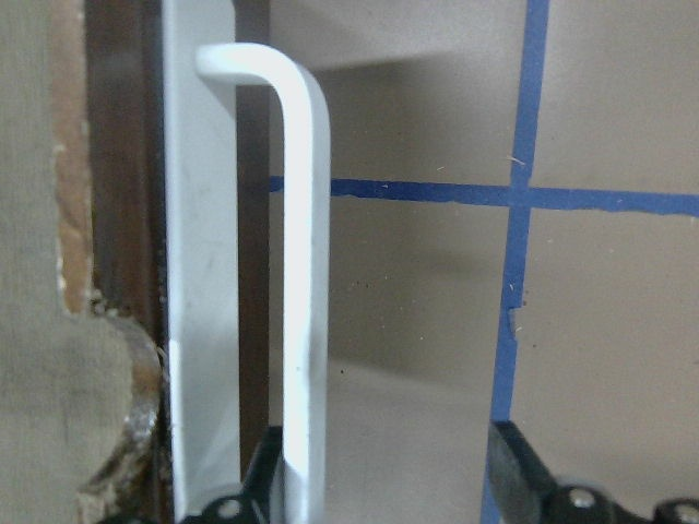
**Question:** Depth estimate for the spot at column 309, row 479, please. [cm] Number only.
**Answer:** 14.5

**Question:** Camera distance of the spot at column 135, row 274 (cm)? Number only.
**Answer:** 12.6

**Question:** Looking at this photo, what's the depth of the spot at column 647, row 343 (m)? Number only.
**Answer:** 0.228

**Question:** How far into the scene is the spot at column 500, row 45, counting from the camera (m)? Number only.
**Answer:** 0.239

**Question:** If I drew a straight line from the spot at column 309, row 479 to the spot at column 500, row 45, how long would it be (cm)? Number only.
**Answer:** 20.7

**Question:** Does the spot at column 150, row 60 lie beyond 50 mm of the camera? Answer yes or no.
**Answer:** yes

